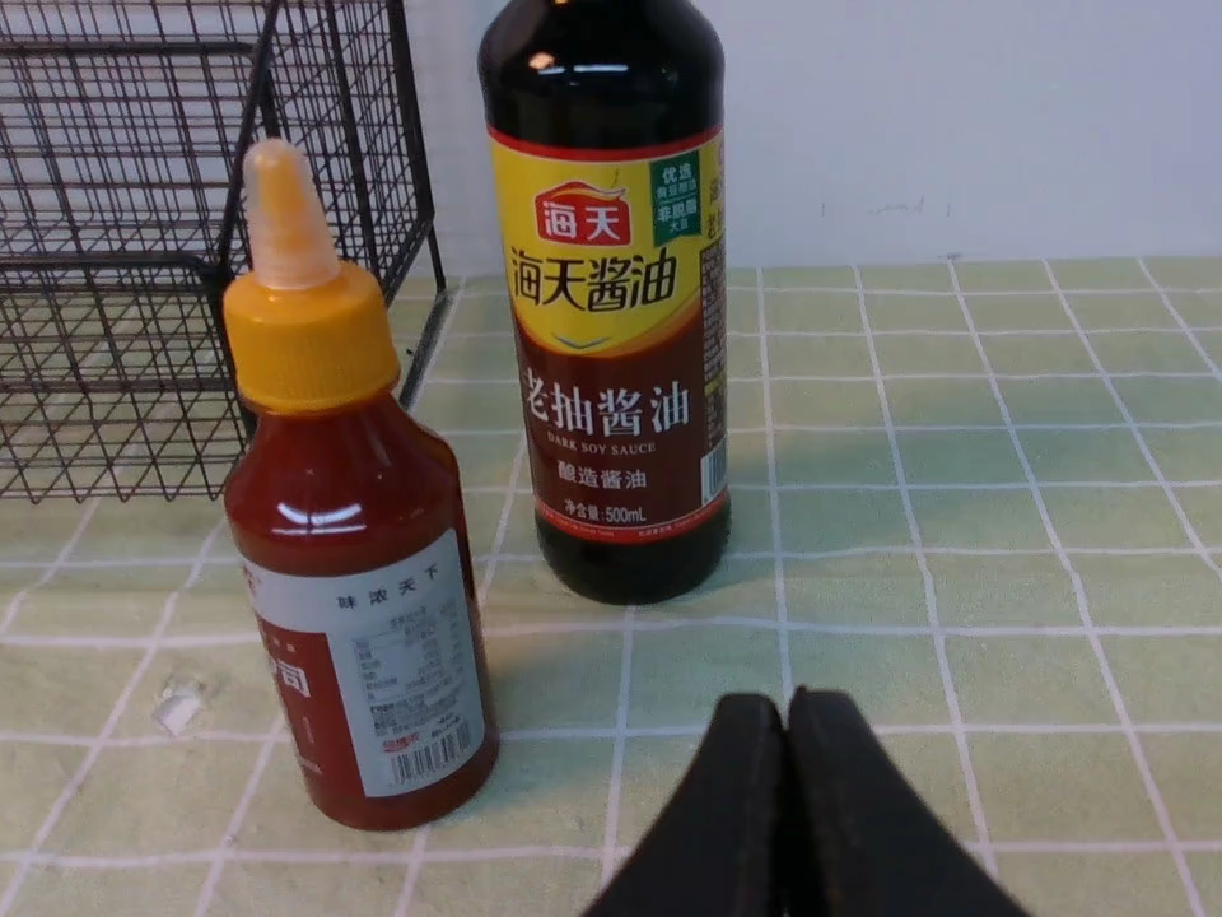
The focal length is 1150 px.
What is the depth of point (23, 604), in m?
0.381
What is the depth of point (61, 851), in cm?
30.3
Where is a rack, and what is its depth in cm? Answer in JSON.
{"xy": [92, 103], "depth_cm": 53.0}
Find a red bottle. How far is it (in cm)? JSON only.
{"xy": [346, 485], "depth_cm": 24.9}
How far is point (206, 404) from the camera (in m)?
0.481
